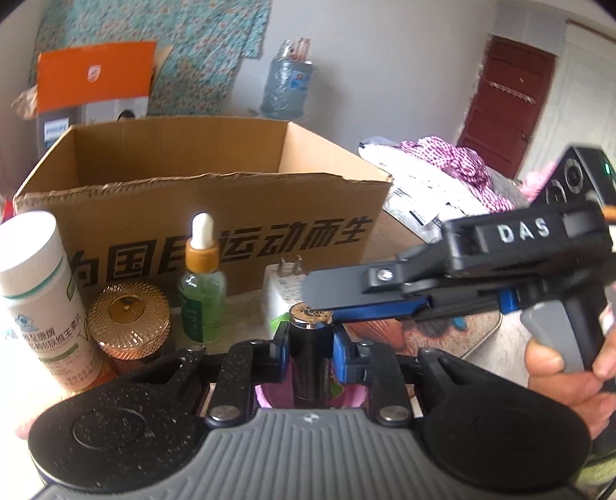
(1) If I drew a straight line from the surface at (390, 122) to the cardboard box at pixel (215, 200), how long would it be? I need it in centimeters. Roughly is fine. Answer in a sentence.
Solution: The distance of the surface at (390, 122) from the cardboard box at pixel (215, 200) is about 243 cm.
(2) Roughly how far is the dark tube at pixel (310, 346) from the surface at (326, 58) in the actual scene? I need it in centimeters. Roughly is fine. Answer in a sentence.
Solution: The real-world distance between the dark tube at pixel (310, 346) and the surface at (326, 58) is approximately 205 cm.
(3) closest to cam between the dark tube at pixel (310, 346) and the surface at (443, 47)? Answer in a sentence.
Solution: Looking at the dark tube at pixel (310, 346) and the surface at (443, 47), the camera sits closer to the dark tube at pixel (310, 346).
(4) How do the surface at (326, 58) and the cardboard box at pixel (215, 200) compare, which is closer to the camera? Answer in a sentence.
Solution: Between the surface at (326, 58) and the cardboard box at pixel (215, 200), the one more in the foreground is the cardboard box at pixel (215, 200).
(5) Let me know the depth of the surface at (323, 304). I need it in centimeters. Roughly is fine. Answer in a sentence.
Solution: Seen from the camera, the surface at (323, 304) lies at a depth of 13 cm.
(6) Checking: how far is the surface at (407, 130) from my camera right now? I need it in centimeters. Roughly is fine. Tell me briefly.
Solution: The camera depth at the surface at (407, 130) is 231 cm.
